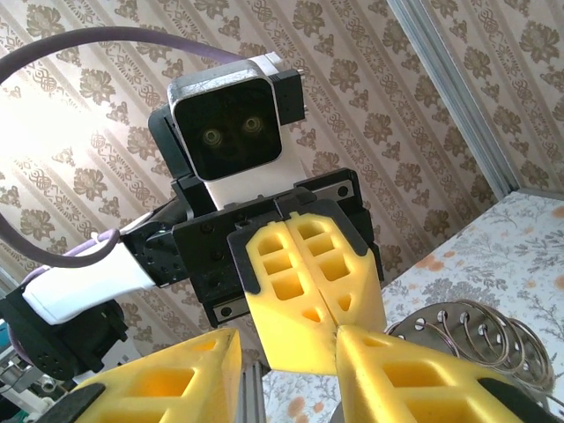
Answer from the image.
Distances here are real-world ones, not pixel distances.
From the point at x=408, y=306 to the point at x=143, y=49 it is 724 mm.
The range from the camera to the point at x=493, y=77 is 653 mm.
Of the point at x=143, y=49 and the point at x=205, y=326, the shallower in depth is the point at x=143, y=49.
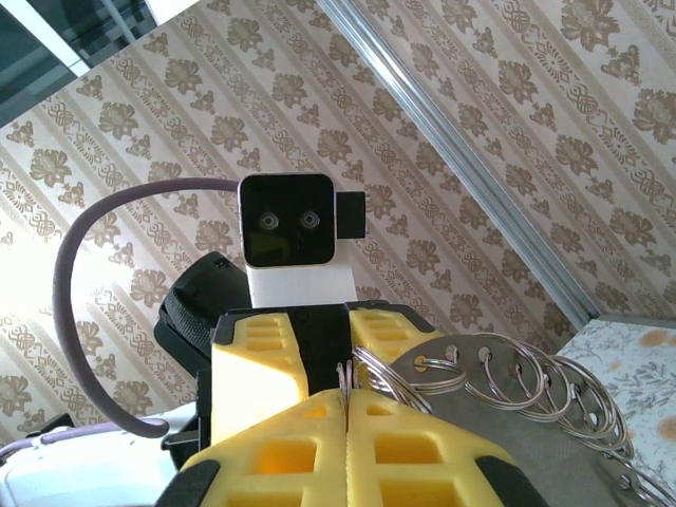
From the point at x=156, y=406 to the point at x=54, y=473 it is 434 mm.
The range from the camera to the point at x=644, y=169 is 516 mm.
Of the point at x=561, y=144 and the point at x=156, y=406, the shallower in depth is the point at x=561, y=144.
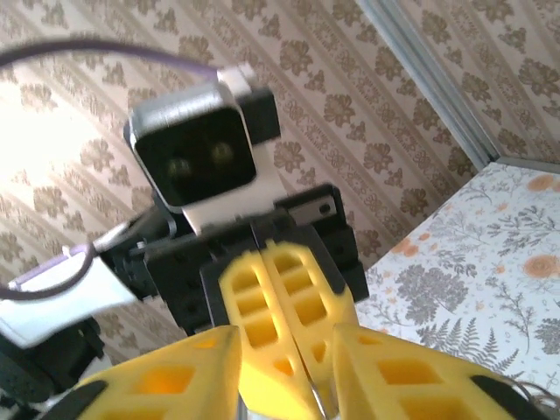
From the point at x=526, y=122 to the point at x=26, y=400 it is 808 mm.
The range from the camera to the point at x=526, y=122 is 589 mm.
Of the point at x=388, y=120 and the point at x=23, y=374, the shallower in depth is the point at x=23, y=374.
